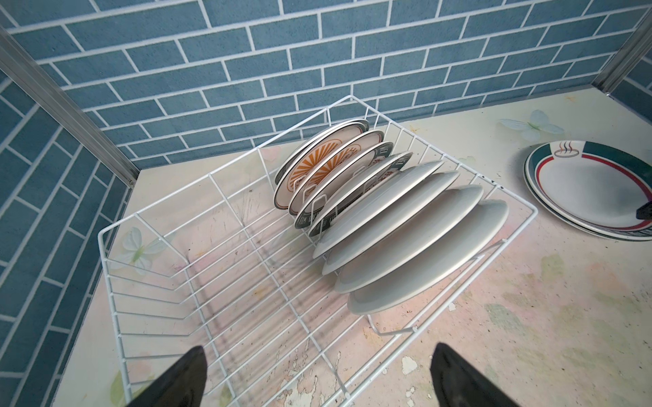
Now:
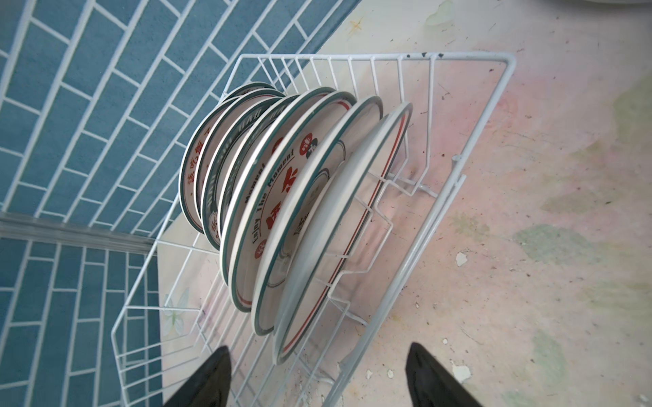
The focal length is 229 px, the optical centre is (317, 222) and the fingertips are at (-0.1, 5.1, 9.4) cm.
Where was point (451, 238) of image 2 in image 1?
[448, 292]
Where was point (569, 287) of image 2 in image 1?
[508, 344]
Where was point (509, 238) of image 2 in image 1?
[482, 305]
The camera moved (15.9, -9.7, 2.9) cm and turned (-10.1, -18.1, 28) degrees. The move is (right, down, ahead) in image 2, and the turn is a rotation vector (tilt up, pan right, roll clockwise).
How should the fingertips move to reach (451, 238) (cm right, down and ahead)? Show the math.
Match in image 1: (448, 292)
Lens distortion: small
Without the rotation = (448, 292) rotated by (10.1, 18.1, -28) degrees = (579, 156)
Disparity in x = 579 − 451 = 128 px
Pixels from centre = 579 − 317 = 262 px
Depth = (focal length × move right − pixels from centre × move ahead) / disparity = (229 × 15.9 − 262 × 2.9) / 128 = (3641.1 − 759.8) / 128 = 2881.3 / 128 = 22.5 cm
Right of the camera ≈ 13.3 cm
Down from the camera ≈ 1.5 cm
From the fingertips = (right, down, depth) − fingertips = (13.3, 1.5, 22.5) − (-0.1, 5.1, 9.4) = (13.4, -3.6, 13.1) cm
Would the fingertips close on that exact spot? no
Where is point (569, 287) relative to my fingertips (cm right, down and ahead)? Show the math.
Match in image 1: (508, 344)
Lens distortion: small
Without the rotation = (508, 344) rotated by (10.1, 18.1, -28) degrees = (712, 177)
Disparity in x = 712 − 569 = 143 px
Pixels from centre = 712 − 317 = 395 px
Depth = (focal length × move right − pixels from centre × move ahead) / disparity = (229 × 15.9 − 395 × 2.9) / 143 = (3641.1 − 1145.5) / 143 = 2495.6 / 143 = 17.5 cm
Right of the camera ≈ 19.4 cm
Down from the camera ≈ 4.5 cm
From the fingertips = (right, down, depth) − fingertips = (19.4, 4.5, 17.5) − (-0.1, 5.1, 9.4) = (19.5, -0.6, 8.1) cm
Would the fingertips close on that exact spot? no
